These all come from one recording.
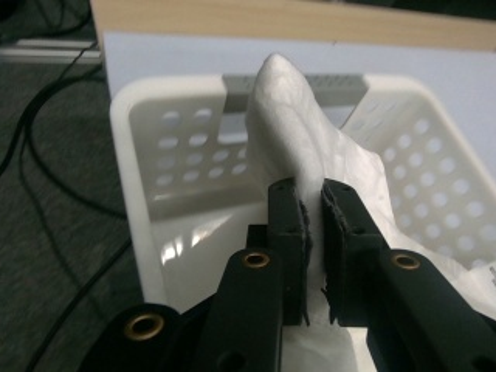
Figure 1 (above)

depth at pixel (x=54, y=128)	37.8 inches
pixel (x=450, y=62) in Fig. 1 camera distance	14.6 inches
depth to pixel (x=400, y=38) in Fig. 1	16.0 inches
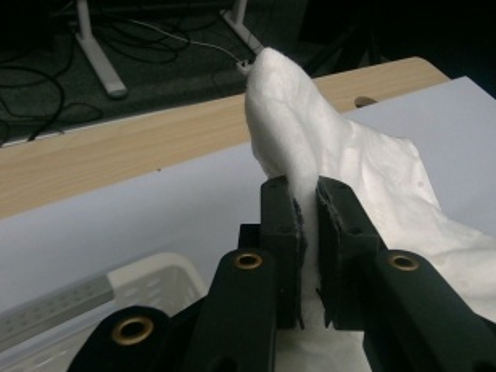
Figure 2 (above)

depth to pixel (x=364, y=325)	2.8 inches
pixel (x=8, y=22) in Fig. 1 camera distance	42.5 inches
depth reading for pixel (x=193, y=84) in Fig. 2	58.8 inches
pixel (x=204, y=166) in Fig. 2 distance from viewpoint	14.7 inches
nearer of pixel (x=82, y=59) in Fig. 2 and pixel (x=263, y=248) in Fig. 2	pixel (x=263, y=248) in Fig. 2
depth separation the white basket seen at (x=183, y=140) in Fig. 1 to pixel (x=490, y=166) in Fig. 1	5.3 inches
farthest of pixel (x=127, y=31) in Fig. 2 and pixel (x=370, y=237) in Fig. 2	pixel (x=127, y=31) in Fig. 2
